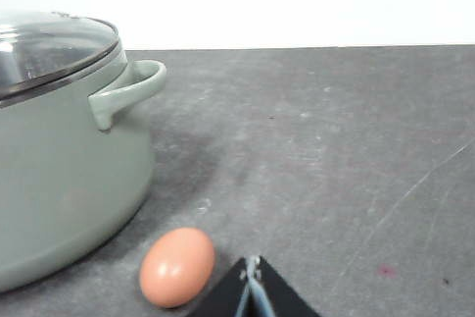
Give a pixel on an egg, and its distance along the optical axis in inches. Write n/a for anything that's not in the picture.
(177, 265), 10.9 inches
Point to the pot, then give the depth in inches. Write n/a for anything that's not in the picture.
(29, 195), 10.5 inches
